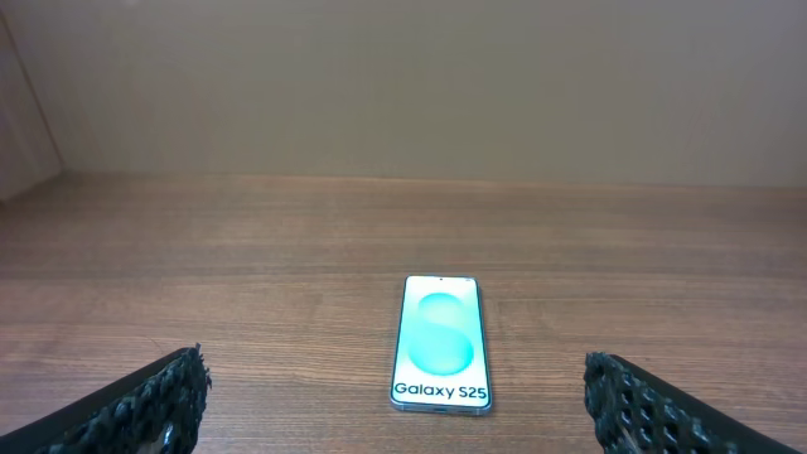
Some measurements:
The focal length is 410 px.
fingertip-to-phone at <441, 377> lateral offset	28 millimetres to the right
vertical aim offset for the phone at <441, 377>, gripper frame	154 millimetres down
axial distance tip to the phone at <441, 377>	147 millimetres
